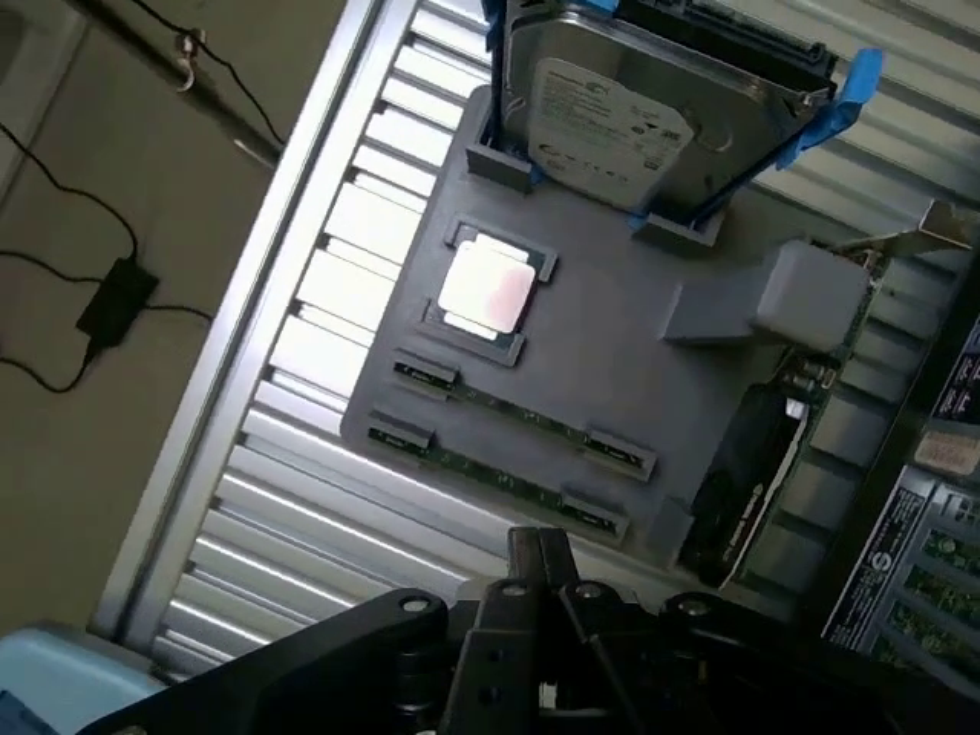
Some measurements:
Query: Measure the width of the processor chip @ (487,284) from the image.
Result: 41 mm
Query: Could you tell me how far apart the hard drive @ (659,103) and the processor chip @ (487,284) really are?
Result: 131 mm
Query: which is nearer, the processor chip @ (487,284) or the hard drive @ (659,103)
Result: the hard drive
